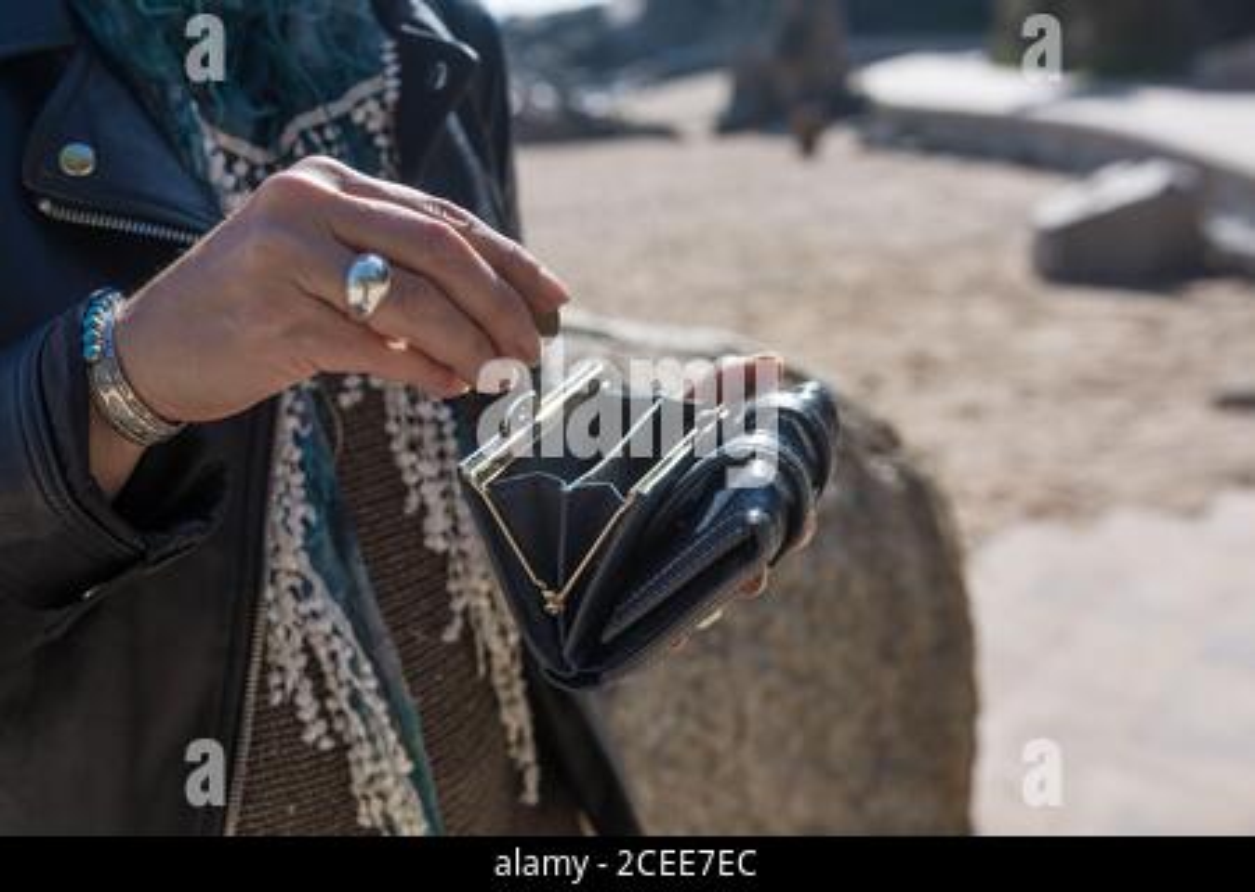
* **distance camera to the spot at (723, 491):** 37.9 inches
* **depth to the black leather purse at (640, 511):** 38.5 inches
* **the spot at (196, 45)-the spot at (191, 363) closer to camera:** the spot at (191, 363)
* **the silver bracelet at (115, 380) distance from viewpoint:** 37.8 inches
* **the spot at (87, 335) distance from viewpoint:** 37.9 inches
